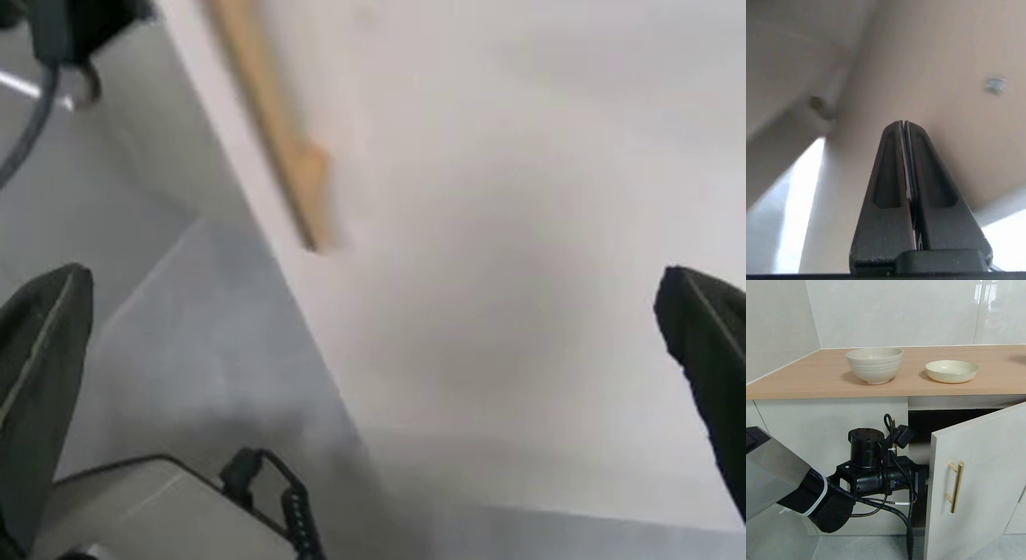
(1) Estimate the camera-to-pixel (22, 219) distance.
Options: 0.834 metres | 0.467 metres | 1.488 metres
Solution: 0.834 metres
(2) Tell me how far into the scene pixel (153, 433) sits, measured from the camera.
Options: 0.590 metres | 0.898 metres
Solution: 0.898 metres
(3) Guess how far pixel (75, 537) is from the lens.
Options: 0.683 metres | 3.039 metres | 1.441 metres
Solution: 0.683 metres
